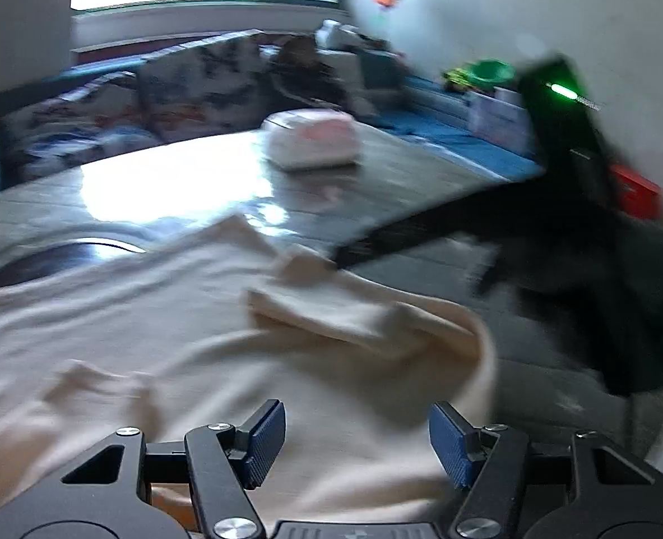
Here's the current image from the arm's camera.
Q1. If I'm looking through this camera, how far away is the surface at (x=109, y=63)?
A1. Roughly 154.9 cm.

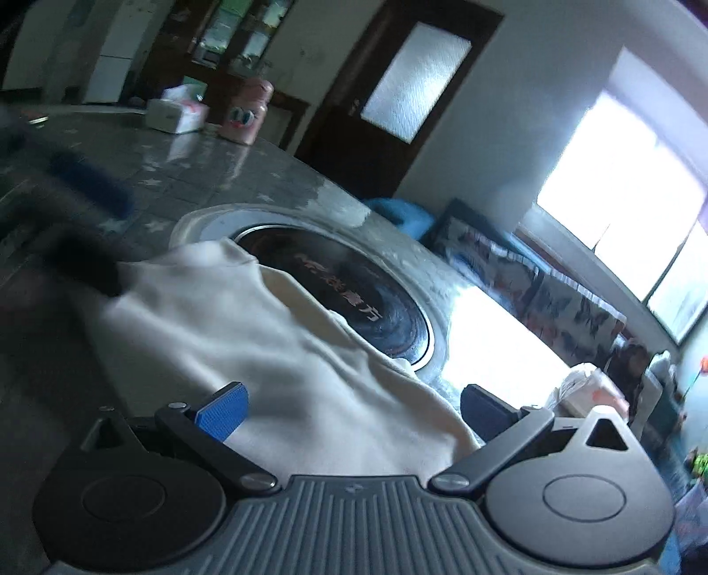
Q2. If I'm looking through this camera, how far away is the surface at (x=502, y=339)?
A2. Roughly 45.6 cm.

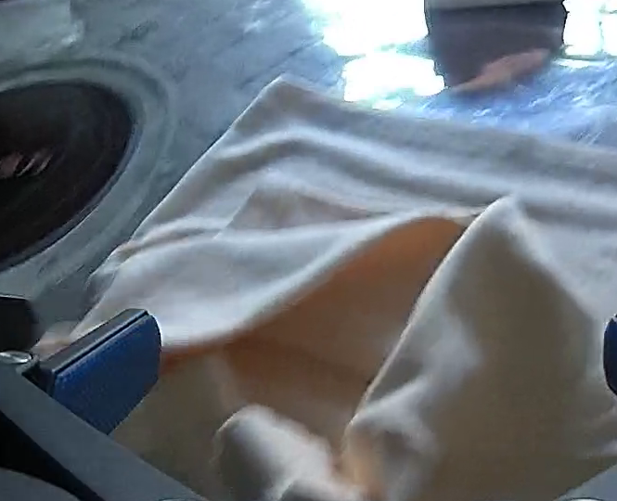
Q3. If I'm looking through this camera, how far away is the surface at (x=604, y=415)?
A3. Roughly 19.9 cm.

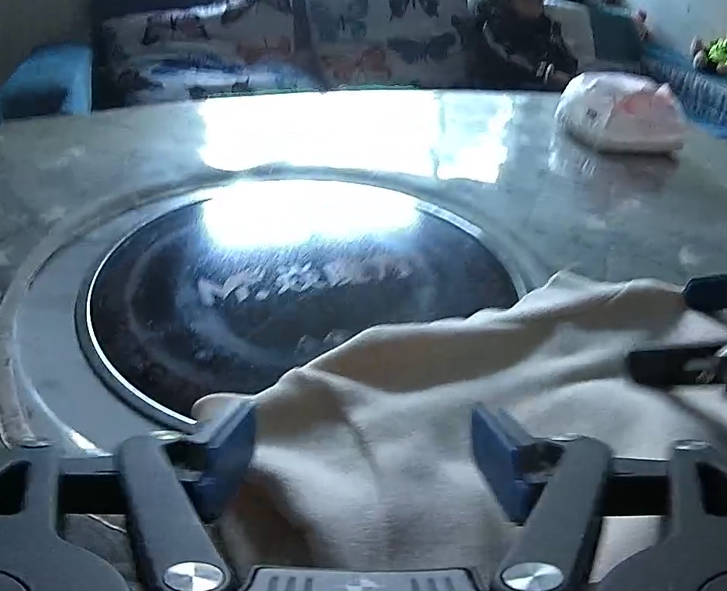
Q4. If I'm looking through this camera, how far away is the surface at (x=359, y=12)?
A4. Roughly 173.3 cm.

